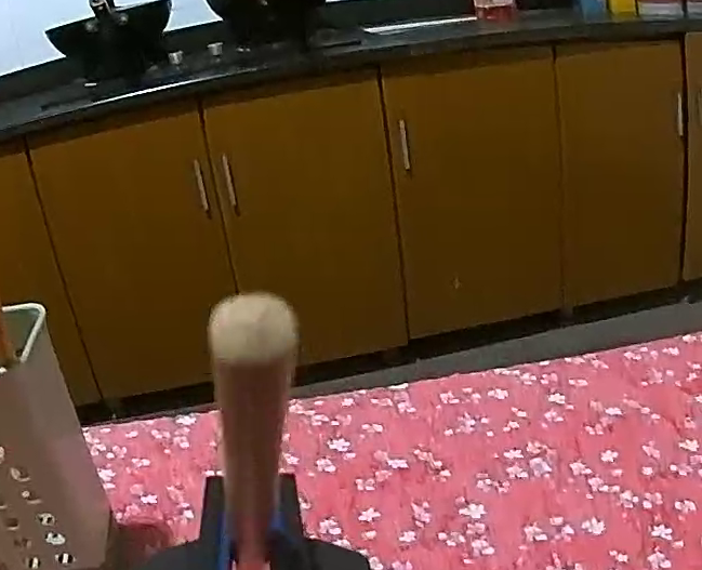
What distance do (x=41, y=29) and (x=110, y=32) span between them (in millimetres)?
459

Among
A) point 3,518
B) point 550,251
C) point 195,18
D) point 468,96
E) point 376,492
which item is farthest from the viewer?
point 195,18

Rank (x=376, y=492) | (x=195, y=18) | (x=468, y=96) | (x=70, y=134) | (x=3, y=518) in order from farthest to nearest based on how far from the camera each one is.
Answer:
(x=195, y=18) → (x=468, y=96) → (x=70, y=134) → (x=376, y=492) → (x=3, y=518)

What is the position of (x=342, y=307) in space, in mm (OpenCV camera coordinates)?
(-20, 52, 1540)

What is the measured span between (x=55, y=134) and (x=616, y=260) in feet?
4.470

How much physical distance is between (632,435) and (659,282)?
147.6 cm

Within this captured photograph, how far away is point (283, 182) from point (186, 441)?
3.404ft

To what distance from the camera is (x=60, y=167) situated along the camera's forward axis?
1.279 m

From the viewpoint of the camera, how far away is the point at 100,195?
1.322 m

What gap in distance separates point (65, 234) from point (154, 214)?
0.201 metres

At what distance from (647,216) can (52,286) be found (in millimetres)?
1455

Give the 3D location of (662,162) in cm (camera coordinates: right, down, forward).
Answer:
(79.5, -31.5, 153.8)

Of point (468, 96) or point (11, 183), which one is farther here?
point (468, 96)

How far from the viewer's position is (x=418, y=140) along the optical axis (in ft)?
4.631

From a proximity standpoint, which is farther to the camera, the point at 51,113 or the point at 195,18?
the point at 195,18

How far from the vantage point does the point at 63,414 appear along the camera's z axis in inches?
10.91

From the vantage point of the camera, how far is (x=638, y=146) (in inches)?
59.42

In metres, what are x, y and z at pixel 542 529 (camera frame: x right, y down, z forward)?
(0.101, 0.121, 0.313)

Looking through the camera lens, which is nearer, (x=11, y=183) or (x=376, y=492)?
(x=376, y=492)

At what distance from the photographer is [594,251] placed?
1605mm

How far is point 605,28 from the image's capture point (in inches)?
54.97

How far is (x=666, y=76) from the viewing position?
1.451m

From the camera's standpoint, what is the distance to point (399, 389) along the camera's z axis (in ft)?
1.457
